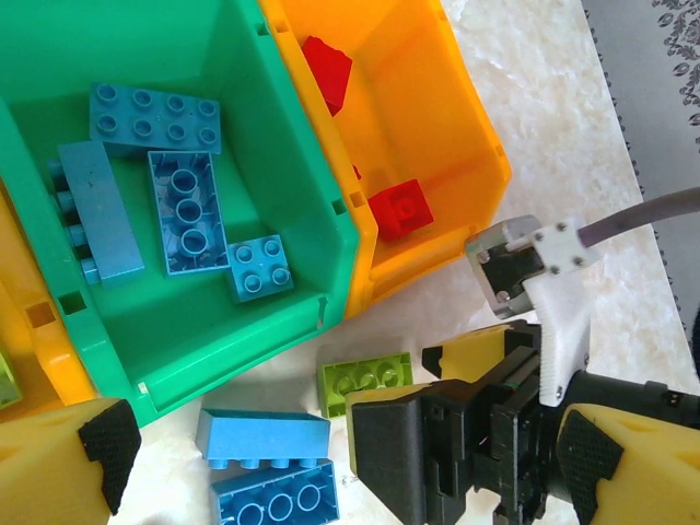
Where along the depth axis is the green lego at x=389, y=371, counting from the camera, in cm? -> Estimated at 27.7 cm.
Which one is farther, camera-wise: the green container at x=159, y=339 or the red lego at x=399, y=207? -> The red lego is further.
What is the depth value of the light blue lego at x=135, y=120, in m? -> Looks like 0.217 m.
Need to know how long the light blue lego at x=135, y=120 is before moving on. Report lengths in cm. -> Estimated 6.3 cm.
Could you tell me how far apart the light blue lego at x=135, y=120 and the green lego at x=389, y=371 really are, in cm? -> 20.5 cm or so.
